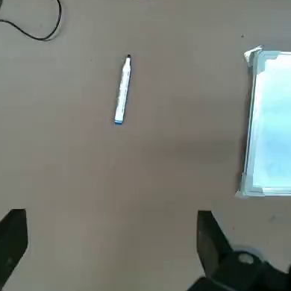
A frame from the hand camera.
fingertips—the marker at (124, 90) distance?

42.2 centimeters

